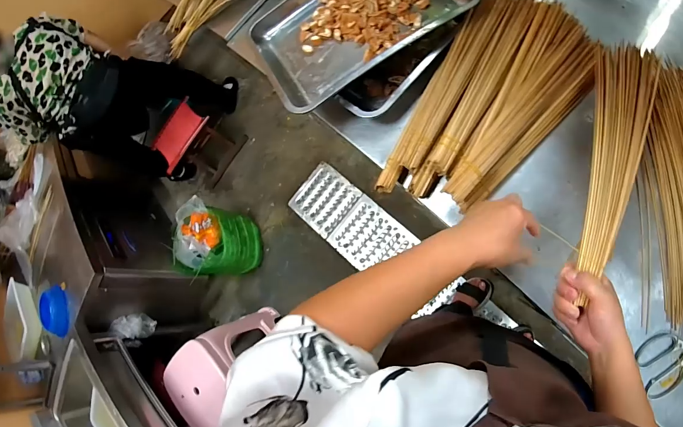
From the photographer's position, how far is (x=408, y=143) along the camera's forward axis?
1.811 ft

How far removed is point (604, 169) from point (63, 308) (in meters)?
1.44

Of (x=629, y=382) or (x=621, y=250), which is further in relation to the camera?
(x=621, y=250)

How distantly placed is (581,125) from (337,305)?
527 mm

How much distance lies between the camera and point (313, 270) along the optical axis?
1.55 m

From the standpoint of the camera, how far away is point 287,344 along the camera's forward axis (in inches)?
10.93

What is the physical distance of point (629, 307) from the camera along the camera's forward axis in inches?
16.66

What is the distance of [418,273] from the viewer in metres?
0.35

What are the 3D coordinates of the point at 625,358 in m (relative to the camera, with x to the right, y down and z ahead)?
(0.321, 0.164, 0.294)

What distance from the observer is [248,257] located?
1451 mm

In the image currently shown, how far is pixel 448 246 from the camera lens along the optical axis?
1.170 ft

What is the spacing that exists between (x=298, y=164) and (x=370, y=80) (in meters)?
1.03

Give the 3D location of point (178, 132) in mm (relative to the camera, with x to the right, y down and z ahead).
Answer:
(-749, -373, 1512)

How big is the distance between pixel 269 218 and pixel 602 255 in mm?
1406

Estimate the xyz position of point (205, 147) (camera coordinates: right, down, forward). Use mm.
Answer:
(-726, -351, 1809)

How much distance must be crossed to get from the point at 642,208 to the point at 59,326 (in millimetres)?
1589

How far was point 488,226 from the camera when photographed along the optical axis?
361mm

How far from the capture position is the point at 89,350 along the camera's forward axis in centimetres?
89.5

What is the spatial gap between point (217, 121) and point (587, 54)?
1703 millimetres

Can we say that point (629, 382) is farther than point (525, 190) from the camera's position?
No
